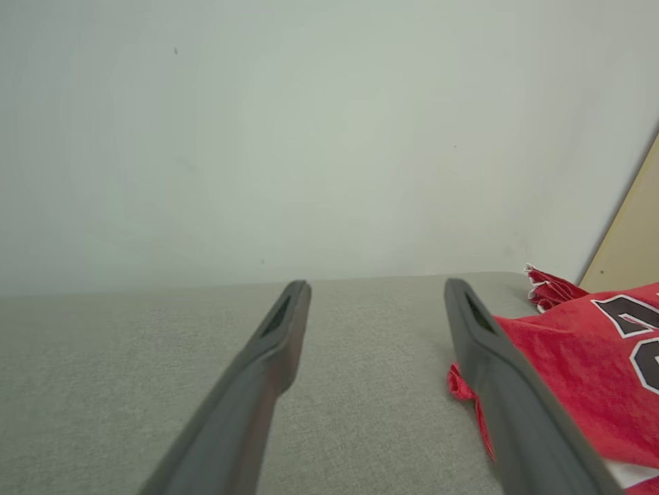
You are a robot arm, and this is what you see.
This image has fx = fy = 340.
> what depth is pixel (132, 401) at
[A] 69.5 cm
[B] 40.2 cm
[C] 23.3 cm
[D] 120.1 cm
C
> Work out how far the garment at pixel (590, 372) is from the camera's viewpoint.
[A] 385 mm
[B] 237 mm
B
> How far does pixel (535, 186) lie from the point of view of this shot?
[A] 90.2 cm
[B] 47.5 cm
A
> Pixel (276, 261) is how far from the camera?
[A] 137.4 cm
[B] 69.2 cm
B
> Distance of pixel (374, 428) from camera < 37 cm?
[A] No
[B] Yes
B
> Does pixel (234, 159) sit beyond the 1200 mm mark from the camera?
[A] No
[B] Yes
A
